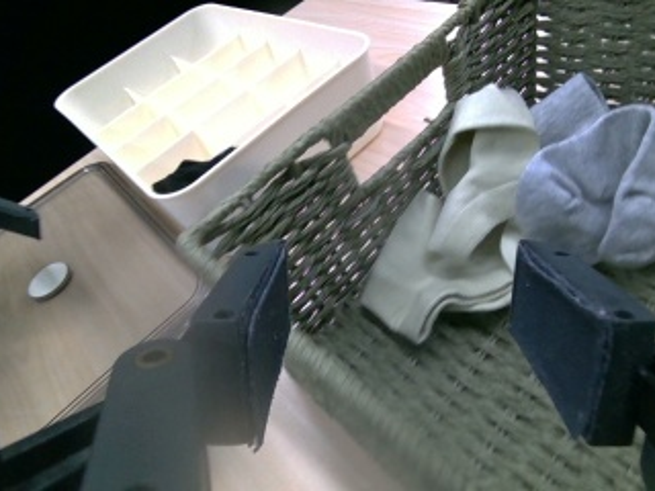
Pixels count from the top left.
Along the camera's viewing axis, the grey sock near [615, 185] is 0.20 m out.
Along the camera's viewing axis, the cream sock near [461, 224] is 0.22 m out.
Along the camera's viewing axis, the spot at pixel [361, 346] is 0.25 m out.
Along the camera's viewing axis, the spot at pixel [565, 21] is 0.26 m out.
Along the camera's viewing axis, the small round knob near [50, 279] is 0.39 m out.
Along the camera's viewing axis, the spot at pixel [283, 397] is 0.26 m out.
